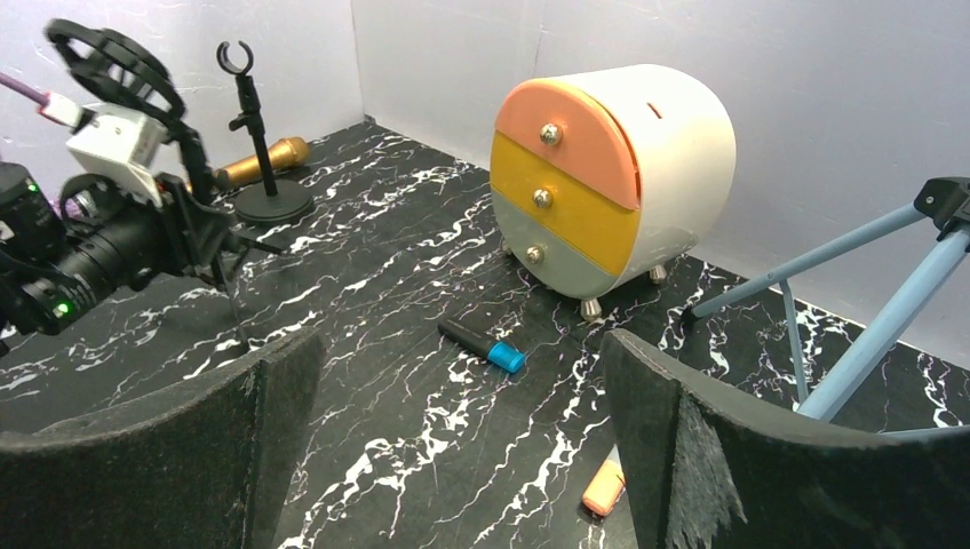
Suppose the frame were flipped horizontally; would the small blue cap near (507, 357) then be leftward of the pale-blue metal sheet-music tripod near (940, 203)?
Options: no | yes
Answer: no
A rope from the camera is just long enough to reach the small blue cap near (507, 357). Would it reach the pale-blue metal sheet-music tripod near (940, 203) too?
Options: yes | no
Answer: yes
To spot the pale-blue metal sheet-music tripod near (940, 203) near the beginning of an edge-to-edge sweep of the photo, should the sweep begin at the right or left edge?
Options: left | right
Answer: right
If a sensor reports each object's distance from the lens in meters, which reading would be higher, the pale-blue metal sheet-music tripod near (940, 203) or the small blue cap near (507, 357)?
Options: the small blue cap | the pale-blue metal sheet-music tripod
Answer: the small blue cap
